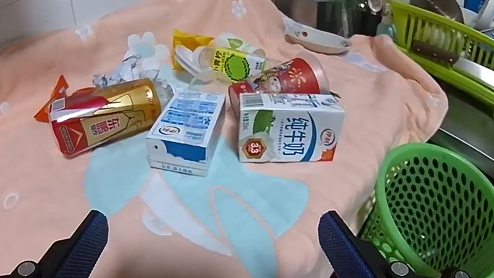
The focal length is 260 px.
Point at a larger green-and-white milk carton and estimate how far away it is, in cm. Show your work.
Location: (290, 129)
Endpoints: (290, 93), (291, 162)
Apparent size = √((291 - 290)² + (162 - 93)²) = 69 px
Physical size ≈ 7.3 cm
Distance from the camera = focal length × physical size / apparent size = 260 × 7.3 / 69 = 27.5 cm
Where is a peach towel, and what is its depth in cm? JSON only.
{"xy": [0, 163], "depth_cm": 29.2}
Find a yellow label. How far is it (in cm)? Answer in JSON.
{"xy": [228, 64], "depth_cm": 41.6}
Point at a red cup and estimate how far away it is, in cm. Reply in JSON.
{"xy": [279, 78], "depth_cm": 30.5}
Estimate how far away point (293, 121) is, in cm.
24.9
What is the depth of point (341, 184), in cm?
24.3
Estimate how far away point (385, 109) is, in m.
0.340
